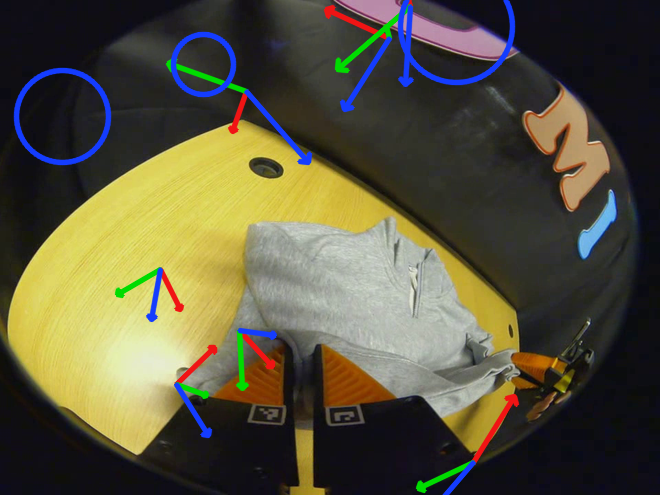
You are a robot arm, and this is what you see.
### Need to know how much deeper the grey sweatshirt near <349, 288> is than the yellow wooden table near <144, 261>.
by 8.8 cm

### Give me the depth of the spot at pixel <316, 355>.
The spot at pixel <316, 355> sits about 12.0 cm away.

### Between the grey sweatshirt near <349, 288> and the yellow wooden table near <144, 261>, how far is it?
Around 21.3 cm, point to point.

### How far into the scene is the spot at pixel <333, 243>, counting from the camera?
The depth is 26.0 cm.

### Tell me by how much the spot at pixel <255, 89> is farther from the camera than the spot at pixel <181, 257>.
9.9 cm.

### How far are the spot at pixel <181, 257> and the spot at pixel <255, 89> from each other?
That's roughly 33.8 cm.

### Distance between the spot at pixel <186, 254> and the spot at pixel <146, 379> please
About 13.8 cm.

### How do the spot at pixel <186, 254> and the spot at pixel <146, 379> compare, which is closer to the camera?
The spot at pixel <146, 379>, I think.

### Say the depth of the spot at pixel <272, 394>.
About 7.5 cm.

